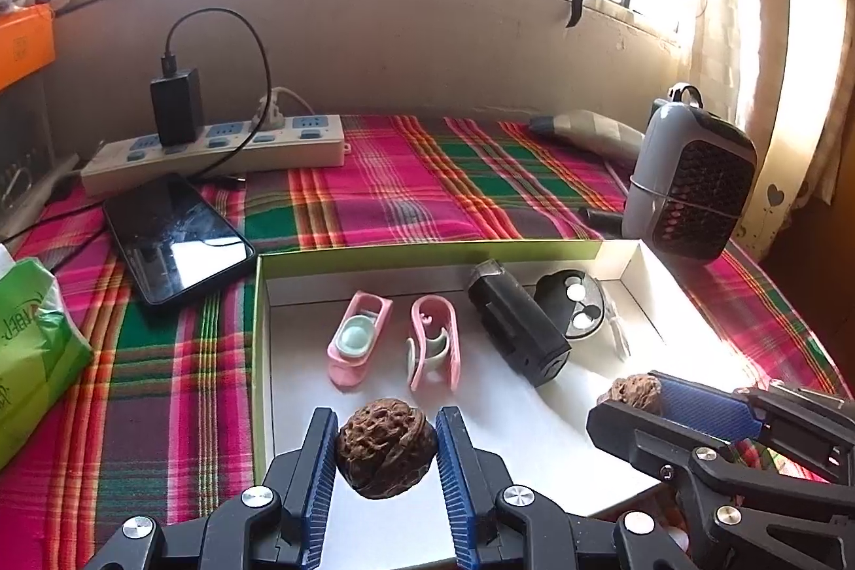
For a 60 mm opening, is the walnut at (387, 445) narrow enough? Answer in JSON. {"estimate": true}
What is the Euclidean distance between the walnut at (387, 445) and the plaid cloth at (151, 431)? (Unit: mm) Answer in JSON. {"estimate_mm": 121}
